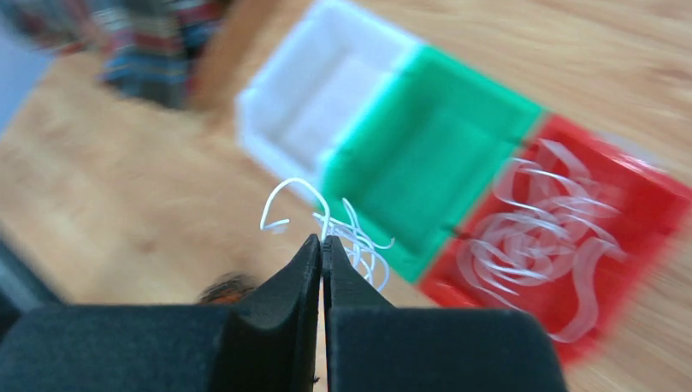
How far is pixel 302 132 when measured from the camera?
0.428 m

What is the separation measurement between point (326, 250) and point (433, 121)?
11.93 inches

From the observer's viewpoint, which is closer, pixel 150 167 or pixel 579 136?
pixel 579 136

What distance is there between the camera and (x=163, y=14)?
15.46 inches

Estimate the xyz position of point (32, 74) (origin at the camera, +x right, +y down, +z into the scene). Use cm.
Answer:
(-49.7, -19.1, 56.8)

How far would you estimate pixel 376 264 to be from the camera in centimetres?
37.6

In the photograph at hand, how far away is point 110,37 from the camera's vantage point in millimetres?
363

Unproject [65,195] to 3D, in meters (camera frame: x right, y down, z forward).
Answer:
(-0.386, -0.001, 0.495)

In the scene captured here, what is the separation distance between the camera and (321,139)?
421mm

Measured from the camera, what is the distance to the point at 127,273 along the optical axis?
1.456ft

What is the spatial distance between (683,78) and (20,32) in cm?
71.0

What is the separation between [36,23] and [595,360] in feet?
2.217

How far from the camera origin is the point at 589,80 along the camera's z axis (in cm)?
36.9

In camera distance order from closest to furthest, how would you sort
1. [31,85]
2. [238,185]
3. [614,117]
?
[614,117] < [238,185] < [31,85]

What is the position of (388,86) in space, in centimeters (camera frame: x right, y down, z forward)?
(3.8, -9.8, 33.0)

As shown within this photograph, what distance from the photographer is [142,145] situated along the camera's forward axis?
0.482 meters

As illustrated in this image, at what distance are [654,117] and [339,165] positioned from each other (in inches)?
11.85

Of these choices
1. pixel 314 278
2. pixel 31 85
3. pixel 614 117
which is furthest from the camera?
pixel 31 85

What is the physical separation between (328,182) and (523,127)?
170 millimetres

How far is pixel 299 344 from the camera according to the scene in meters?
0.060

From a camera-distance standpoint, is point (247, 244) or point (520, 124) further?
point (247, 244)

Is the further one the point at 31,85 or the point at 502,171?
the point at 31,85

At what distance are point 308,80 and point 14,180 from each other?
0.464 m
